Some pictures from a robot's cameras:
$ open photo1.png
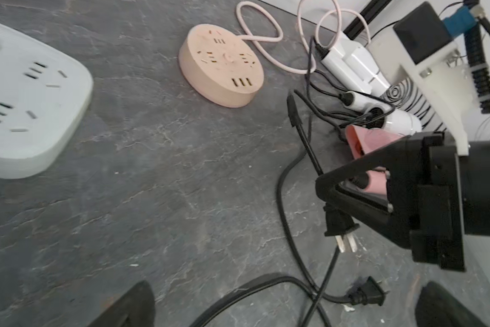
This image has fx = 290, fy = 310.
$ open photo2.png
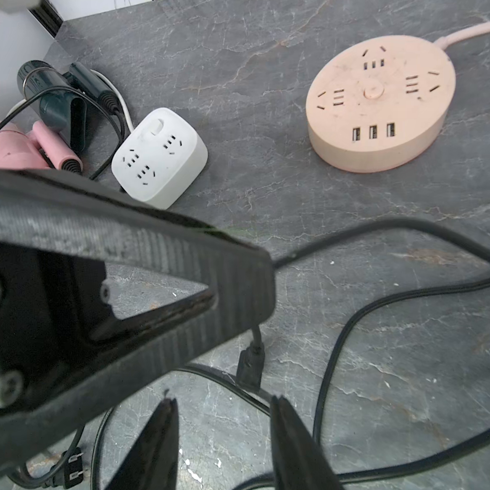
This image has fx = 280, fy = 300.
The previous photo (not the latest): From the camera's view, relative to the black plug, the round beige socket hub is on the left.
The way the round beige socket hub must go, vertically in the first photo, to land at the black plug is down.
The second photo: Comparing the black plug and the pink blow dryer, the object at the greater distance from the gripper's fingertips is the pink blow dryer.
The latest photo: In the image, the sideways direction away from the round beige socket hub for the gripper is left.
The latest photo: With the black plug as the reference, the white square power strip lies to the right in the picture.
